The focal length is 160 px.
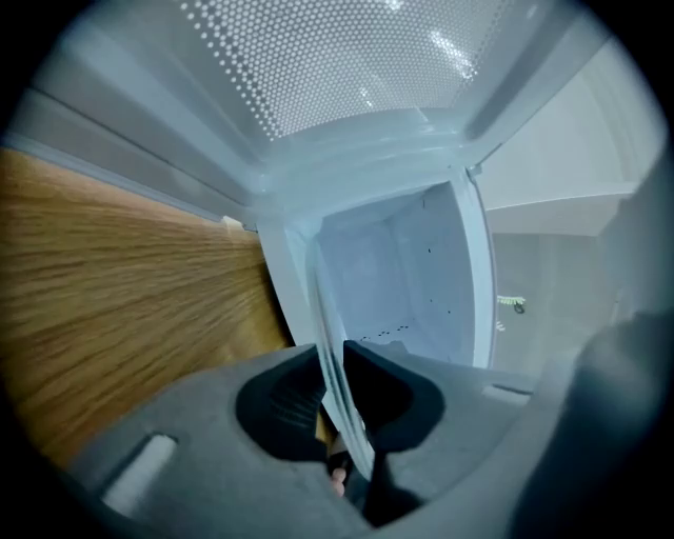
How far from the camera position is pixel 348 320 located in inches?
15.96

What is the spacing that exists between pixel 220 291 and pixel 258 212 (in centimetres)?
6.7

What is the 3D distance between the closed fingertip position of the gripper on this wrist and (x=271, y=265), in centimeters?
9.7

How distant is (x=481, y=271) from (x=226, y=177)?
0.231 metres

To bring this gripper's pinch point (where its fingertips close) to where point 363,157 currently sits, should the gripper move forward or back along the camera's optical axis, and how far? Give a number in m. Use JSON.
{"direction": "back", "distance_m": 0.022}

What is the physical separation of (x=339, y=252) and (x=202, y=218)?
0.305m

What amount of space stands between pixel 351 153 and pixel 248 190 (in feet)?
0.219

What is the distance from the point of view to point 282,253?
0.144 metres

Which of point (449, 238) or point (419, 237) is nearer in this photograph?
point (449, 238)

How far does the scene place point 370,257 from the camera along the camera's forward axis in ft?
1.249

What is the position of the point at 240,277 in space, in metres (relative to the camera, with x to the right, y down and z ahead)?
(-0.088, 0.010, 0.132)

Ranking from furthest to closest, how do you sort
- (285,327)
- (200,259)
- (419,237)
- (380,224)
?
(380,224)
(419,237)
(285,327)
(200,259)

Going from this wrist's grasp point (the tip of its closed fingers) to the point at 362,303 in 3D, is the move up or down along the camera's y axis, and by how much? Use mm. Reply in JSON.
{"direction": "down", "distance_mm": 41}

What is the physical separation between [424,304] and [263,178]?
13.56 inches

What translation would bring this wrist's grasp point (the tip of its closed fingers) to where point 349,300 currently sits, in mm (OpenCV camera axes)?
(23, 32, 288)

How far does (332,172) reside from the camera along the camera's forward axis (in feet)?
0.312

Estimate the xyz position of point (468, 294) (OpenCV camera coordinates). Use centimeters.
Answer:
(15.2, 3.2, 15.3)

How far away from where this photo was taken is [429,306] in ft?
0.942

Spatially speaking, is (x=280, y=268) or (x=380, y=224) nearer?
(x=280, y=268)

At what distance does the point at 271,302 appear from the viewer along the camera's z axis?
0.557 feet

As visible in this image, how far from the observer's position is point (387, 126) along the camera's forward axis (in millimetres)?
68

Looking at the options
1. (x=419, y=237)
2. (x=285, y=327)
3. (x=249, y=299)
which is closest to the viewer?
(x=249, y=299)

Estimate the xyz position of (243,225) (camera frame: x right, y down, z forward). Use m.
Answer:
(-0.080, -0.036, 0.123)

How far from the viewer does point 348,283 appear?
1.288 ft

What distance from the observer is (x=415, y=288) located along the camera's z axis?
0.332 metres

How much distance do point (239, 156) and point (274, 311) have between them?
0.154 m

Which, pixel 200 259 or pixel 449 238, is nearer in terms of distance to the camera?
pixel 200 259
